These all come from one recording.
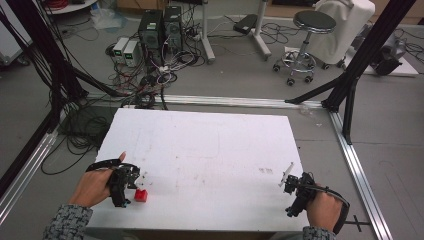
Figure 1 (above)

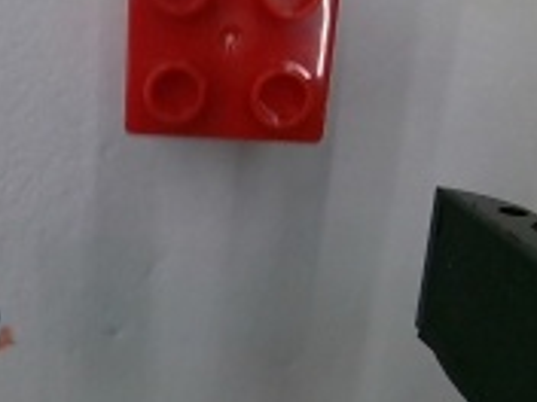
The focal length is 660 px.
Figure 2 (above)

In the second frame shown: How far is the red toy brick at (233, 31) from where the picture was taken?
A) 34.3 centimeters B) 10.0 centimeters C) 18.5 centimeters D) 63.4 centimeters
B
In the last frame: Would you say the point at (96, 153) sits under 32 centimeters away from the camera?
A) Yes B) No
A
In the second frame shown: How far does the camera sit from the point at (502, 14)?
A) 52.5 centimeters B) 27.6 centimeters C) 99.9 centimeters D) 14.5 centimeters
D
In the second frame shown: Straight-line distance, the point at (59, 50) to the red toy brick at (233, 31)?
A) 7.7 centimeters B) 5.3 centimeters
B
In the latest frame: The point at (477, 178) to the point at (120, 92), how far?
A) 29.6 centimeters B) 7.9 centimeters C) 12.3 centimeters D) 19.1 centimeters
B
